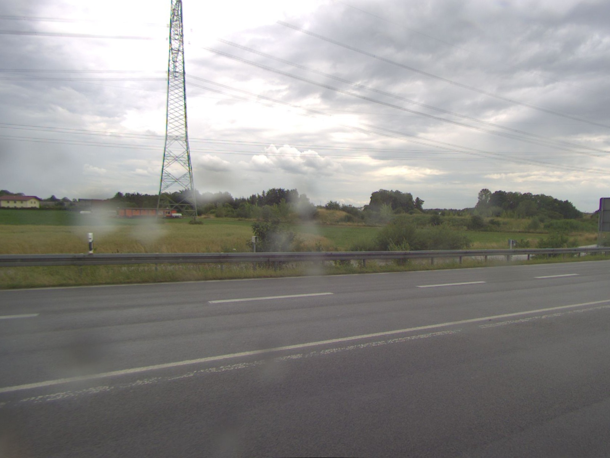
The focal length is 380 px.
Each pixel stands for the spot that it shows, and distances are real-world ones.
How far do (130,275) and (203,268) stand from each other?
201cm

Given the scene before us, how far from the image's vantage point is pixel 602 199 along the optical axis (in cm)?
3133

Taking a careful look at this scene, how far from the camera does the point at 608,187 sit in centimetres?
3084

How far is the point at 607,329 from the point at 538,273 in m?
9.18

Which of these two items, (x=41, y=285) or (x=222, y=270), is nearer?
(x=41, y=285)

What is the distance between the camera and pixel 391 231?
41232 millimetres

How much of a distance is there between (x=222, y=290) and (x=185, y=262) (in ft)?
12.9

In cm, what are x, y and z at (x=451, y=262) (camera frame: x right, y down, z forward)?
(691, 152, 1735)

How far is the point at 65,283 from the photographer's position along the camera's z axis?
10291 mm

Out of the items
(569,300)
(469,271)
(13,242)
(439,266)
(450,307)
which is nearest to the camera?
(450,307)

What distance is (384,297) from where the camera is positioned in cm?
842

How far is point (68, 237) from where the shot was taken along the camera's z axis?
108 feet

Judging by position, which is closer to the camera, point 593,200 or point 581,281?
point 581,281

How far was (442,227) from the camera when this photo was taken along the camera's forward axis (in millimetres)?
45429

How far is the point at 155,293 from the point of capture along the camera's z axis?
8608 millimetres

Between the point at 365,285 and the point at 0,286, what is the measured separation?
9121 millimetres

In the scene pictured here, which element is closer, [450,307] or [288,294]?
[450,307]

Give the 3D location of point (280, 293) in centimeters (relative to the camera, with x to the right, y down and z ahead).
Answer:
(-56, 145, 880)

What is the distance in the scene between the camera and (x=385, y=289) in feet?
31.6

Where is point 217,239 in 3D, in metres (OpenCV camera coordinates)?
(-8.34, 0.97, 36.62)

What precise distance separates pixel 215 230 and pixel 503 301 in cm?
3524

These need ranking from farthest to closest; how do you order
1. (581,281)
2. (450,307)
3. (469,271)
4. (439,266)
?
1. (439,266)
2. (469,271)
3. (581,281)
4. (450,307)

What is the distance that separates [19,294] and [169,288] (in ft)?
9.76
